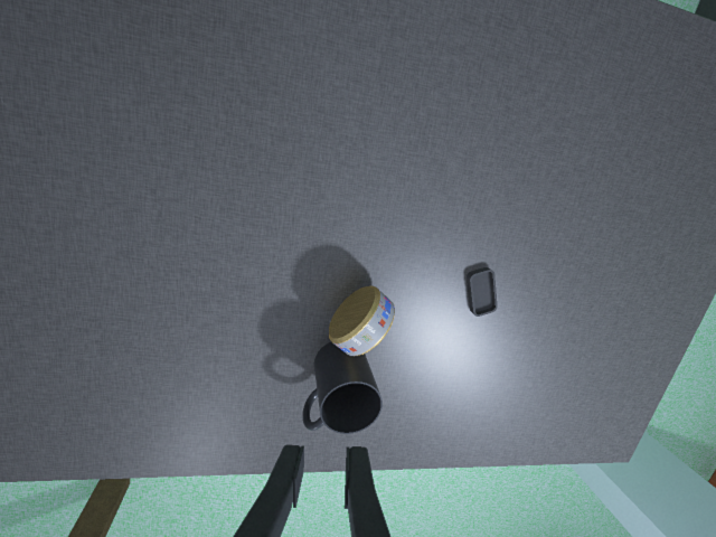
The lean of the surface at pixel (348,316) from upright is 0 deg.
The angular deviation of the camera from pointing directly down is 22 deg.
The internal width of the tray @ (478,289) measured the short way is 3 centimeters.
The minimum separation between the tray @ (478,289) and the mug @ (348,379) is 16 centimeters.
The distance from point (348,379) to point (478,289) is 23 centimeters.
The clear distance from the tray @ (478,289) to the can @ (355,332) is 12 centimeters.
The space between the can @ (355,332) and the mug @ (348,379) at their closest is 1 centimeter.
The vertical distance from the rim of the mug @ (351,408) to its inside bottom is 9 centimeters.
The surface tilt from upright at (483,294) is 90 deg.
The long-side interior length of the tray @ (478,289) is 6 centimeters.
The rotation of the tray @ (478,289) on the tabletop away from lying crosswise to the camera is 77 deg.
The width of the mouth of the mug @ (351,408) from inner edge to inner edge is 7 centimeters.
